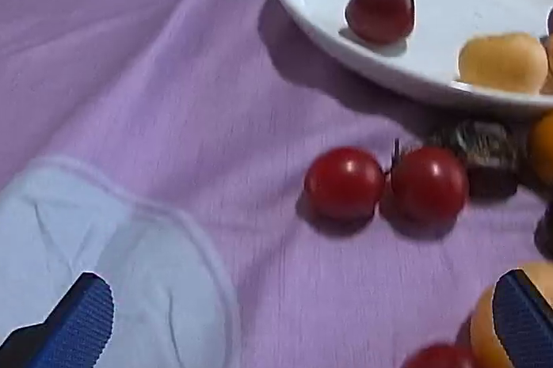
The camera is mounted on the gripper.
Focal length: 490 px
When the red tomato at column 343, row 185 is moved over to the purple cloth at column 127, row 42, does it end up farther from the camera or closer to it?
farther

Measured against the red tomato at column 343, row 185, does the purple cloth at column 127, row 42 sit left or right in the frame?
left

in the picture, is the purple cloth at column 127, row 42 down or up relative to the red tomato at column 343, row 185?
up

